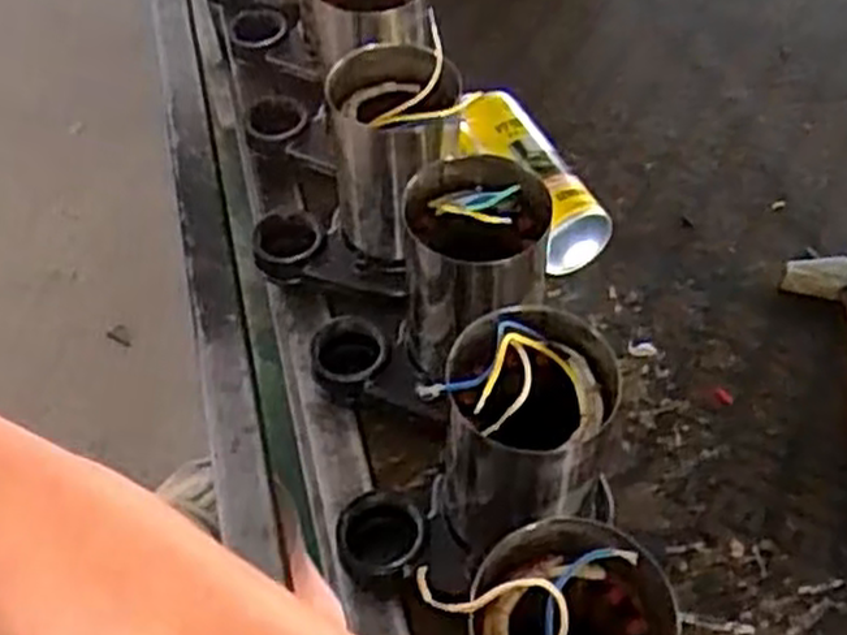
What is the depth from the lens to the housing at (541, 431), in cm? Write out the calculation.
Edges: (486, 313), (485, 553)
Real size across the line of sight ≈ 13.9 cm
Size in the image = √((486 - 485)² + (553 - 313)²) = 240 px
Focal length ≈ 980 px
Depth = focal length · real size / size in the image = 980 · 13.9 / 240 = 56.8 cm
